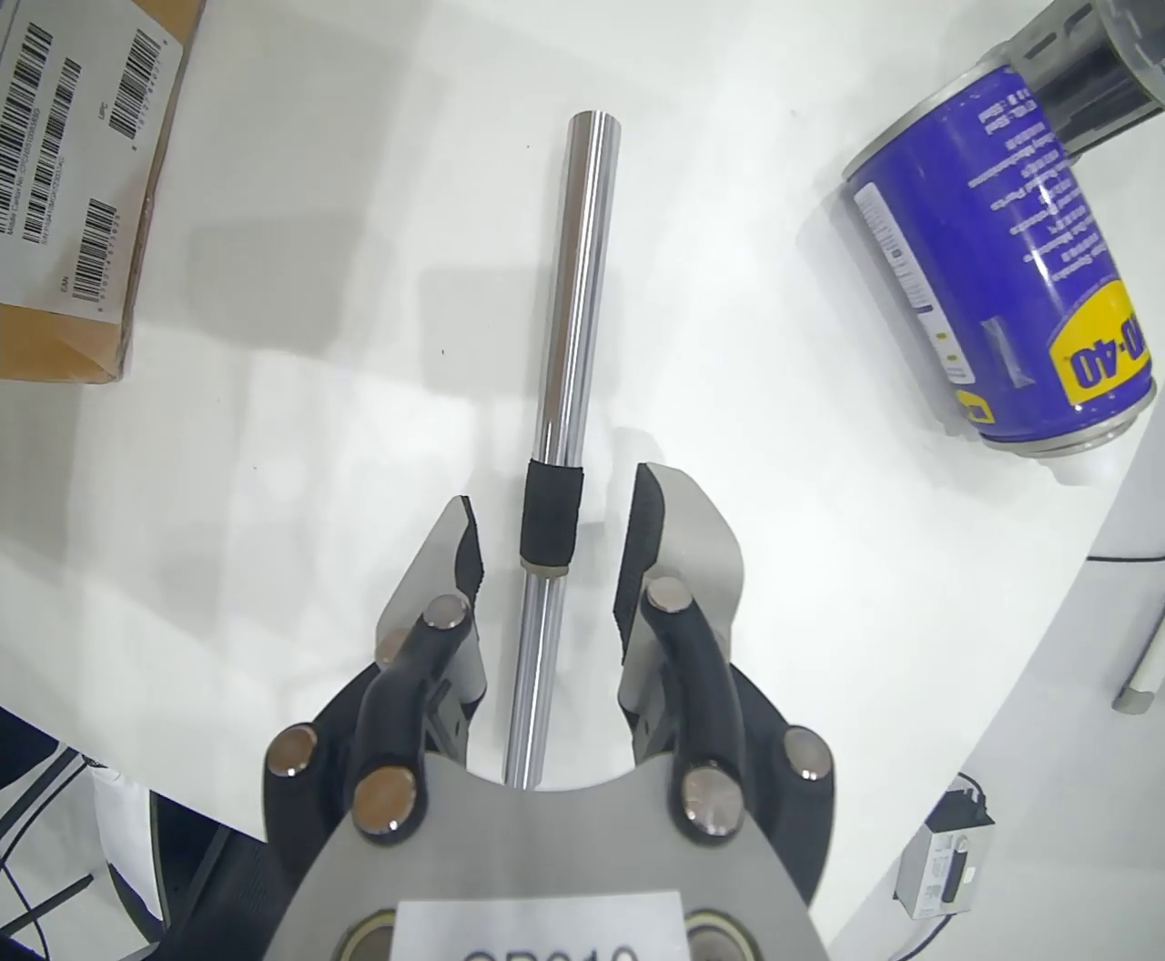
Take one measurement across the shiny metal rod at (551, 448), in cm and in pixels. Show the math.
Actual size ≈ 1.6 cm
Endpoints: (534, 446), (582, 452)
Size in the image = √((582 − 534)² + (452 − 446)²) = 48 px
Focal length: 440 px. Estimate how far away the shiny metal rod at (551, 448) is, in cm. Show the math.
Depth = focal length × actual size / size in the image = 440 × 1.6 / 48 = 14.7 cm
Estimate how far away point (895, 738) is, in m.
0.165
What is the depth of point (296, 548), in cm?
16.9
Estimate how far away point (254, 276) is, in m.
0.151
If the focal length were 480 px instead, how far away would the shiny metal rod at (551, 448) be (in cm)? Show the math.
Depth = focal length × actual size / size in the image = 480 × 1.6 / 48 = 16.0 cm
